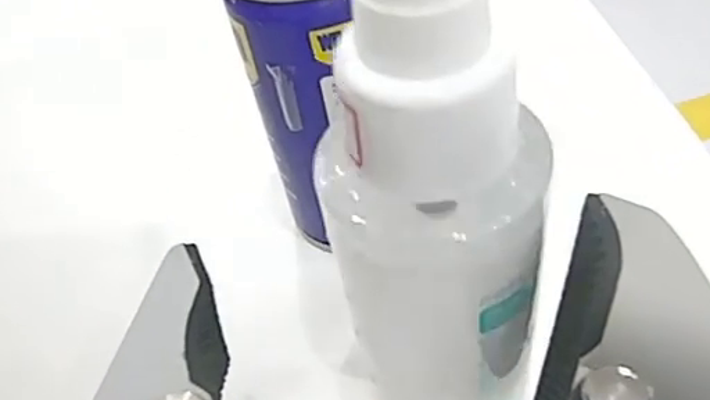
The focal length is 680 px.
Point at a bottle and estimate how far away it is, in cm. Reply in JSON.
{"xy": [429, 161], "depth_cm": 9.4}
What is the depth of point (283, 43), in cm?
16.3
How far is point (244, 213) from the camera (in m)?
0.241
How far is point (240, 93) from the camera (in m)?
0.286
